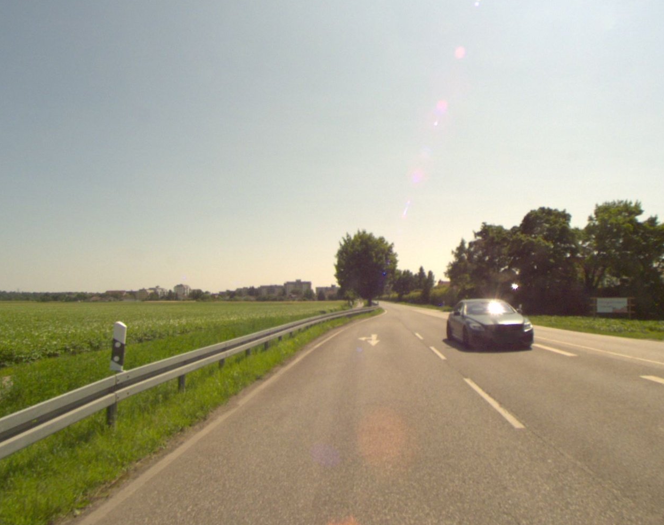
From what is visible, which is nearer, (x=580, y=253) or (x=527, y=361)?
(x=527, y=361)

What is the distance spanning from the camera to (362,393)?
8.26m

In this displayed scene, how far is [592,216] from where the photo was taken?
55586 millimetres

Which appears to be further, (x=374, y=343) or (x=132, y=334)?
(x=132, y=334)

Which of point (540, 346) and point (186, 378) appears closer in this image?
point (186, 378)

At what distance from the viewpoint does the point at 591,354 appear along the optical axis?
12.1 meters

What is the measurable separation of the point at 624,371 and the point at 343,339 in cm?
1144

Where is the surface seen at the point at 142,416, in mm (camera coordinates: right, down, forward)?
(-2435, 2017, 6467)

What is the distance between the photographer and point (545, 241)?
1932 inches

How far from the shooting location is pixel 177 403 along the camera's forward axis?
24.1 ft

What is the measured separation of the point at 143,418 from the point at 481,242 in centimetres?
5174

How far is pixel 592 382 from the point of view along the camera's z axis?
26.6ft

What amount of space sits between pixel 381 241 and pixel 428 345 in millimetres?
54321

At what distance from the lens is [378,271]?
65668 millimetres

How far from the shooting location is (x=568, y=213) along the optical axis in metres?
53.7

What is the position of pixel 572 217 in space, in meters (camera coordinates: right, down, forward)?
(27.82, -5.09, 53.81)

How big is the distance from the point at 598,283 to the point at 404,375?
54.0 m

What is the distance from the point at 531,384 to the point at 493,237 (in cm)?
4666

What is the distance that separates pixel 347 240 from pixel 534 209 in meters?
26.4

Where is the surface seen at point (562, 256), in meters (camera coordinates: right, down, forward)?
(24.88, -0.69, 49.91)

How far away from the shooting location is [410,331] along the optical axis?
889 inches

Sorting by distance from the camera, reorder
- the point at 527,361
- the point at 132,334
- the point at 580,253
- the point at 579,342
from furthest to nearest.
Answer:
the point at 580,253, the point at 132,334, the point at 579,342, the point at 527,361

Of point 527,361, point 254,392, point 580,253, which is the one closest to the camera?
point 254,392
